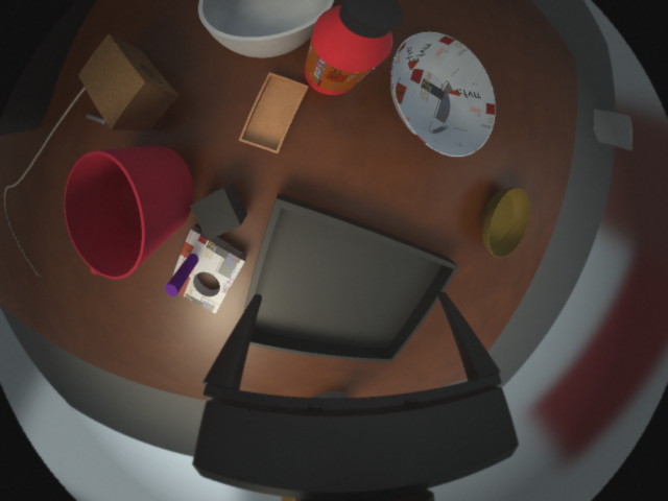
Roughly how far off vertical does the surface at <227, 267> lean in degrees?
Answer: 90 degrees
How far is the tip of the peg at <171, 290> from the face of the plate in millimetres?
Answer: 57 millimeters
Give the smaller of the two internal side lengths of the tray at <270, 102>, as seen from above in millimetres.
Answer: 34 millimeters
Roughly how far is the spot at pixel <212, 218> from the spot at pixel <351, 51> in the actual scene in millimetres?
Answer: 159 millimeters
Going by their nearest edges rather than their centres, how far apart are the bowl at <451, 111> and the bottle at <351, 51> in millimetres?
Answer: 12 millimeters
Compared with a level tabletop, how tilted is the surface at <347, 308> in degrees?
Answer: 0 degrees
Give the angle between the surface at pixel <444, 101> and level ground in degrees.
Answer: 1 degree
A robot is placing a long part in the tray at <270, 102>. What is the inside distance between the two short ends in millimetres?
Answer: 64 millimeters
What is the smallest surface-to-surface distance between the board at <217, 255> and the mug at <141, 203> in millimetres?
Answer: 11 millimeters
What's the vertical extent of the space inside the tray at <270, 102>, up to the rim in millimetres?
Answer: 8 millimeters
